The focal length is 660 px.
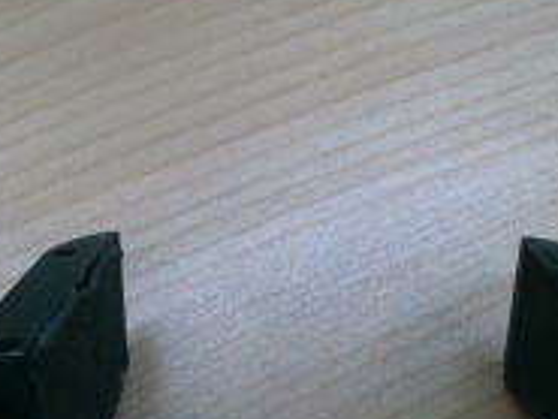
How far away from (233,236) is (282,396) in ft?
0.10

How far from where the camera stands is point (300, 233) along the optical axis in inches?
4.57

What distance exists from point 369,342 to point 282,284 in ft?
0.06

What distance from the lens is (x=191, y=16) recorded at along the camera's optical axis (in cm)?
14.7

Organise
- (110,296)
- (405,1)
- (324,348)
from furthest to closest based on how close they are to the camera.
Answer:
(405,1)
(324,348)
(110,296)

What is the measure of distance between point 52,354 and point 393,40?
10.7 cm

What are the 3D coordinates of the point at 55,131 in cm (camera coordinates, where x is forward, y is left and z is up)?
(12.7, 4.4, 1.5)

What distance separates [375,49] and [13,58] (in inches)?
3.04

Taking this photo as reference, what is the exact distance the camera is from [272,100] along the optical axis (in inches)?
5.25

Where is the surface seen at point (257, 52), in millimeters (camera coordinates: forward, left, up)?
(141, 5, 33)

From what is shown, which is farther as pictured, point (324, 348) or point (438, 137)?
point (438, 137)

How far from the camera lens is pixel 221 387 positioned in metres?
0.10

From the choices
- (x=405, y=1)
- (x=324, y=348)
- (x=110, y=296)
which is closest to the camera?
(x=110, y=296)

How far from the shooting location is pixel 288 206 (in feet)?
0.39

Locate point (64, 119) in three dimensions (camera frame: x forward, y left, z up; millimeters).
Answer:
(129, 43, 18)

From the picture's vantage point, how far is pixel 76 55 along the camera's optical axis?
13.9cm

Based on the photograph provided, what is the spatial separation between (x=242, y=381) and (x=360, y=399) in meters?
0.02

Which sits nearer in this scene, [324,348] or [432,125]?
[324,348]

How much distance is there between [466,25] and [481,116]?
0.087 feet

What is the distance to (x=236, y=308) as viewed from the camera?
107mm

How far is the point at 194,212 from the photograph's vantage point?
0.386ft

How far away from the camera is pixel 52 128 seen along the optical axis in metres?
0.13
